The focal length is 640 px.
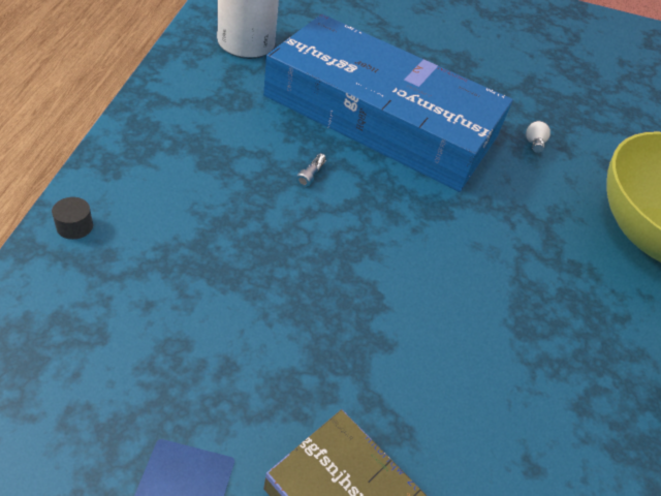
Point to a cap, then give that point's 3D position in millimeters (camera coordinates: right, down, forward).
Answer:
(72,218), at (-207, -24, 518)

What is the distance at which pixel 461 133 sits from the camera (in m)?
0.613

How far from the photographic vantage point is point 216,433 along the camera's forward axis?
1.444 feet

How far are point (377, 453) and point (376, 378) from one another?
0.077 m

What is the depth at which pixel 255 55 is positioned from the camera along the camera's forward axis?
727 mm

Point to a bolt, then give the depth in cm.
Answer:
(310, 172), 60.6 cm

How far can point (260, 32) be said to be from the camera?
707 millimetres

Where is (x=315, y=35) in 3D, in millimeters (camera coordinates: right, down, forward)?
(-16, -228, 688)

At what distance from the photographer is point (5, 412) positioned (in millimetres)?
429

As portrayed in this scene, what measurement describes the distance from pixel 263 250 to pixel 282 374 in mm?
121

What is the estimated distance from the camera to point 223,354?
480 millimetres

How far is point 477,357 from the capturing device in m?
0.511

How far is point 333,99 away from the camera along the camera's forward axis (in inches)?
25.37

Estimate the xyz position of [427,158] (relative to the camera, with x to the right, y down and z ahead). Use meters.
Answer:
(0.095, -0.088, 0.630)
